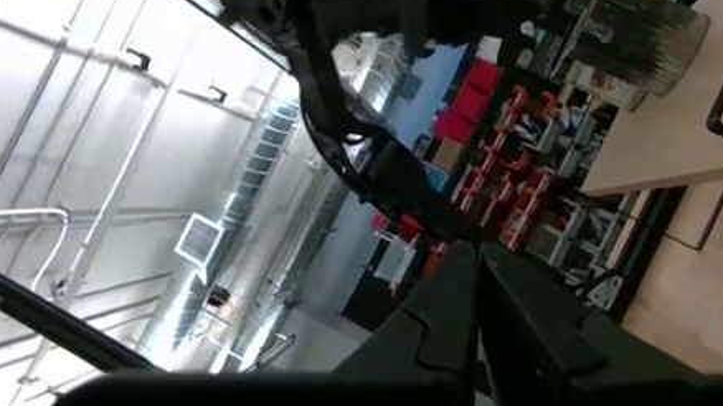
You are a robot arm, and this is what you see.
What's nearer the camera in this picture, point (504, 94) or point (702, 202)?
The nearer one is point (702, 202).
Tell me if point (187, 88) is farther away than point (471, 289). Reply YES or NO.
YES
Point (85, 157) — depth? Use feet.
Point (85, 157) sits about 10.1 feet away.
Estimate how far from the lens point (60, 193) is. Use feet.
Approximately 10.0 feet.
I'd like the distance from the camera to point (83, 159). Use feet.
It's 10.1 feet away.
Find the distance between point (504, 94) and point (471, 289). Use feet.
Approximately 8.6 feet.
